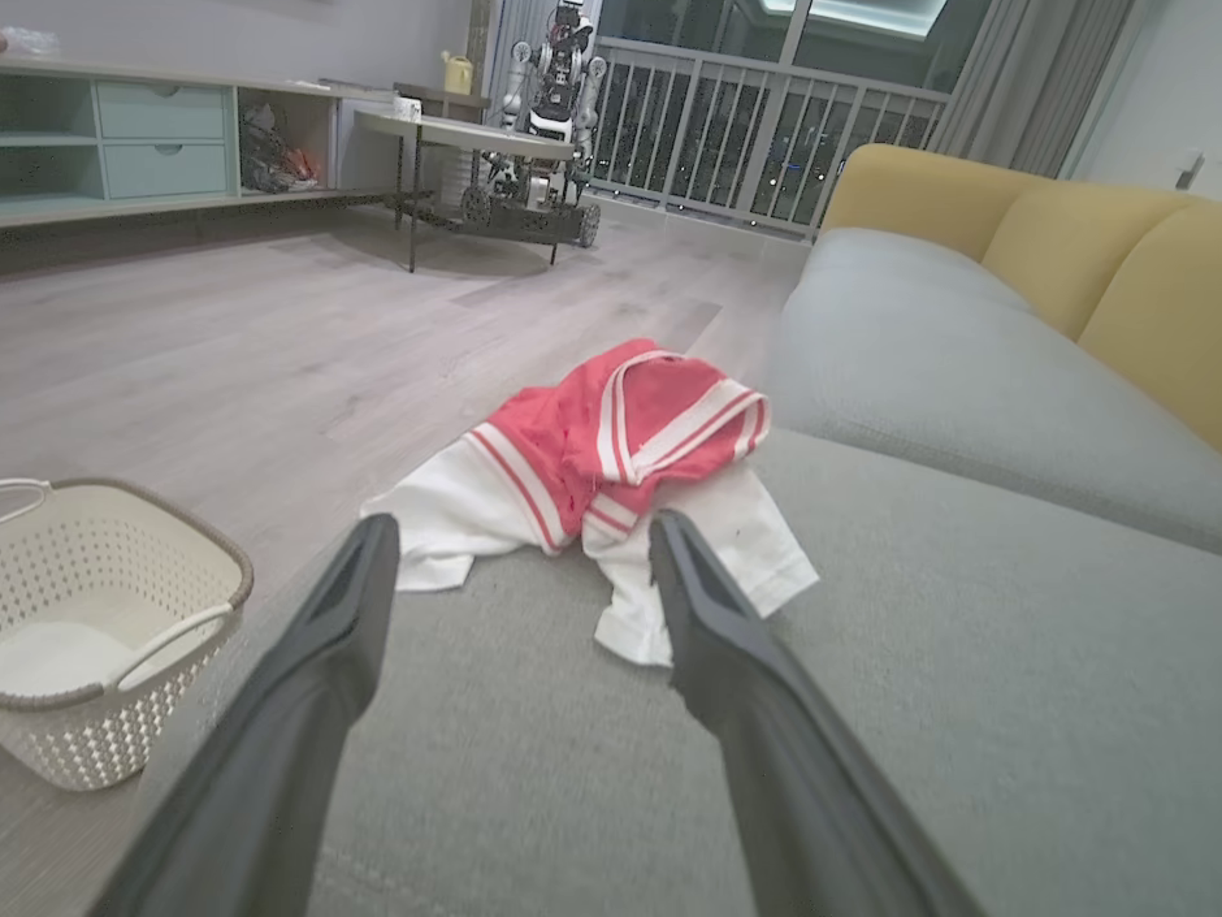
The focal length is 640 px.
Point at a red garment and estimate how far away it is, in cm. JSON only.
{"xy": [649, 420], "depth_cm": 35.9}
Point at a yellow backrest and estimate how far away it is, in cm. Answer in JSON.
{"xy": [1221, 320], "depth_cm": 96.4}
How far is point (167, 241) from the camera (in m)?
2.099
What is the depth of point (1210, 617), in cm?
36.3
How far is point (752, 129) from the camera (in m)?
3.686
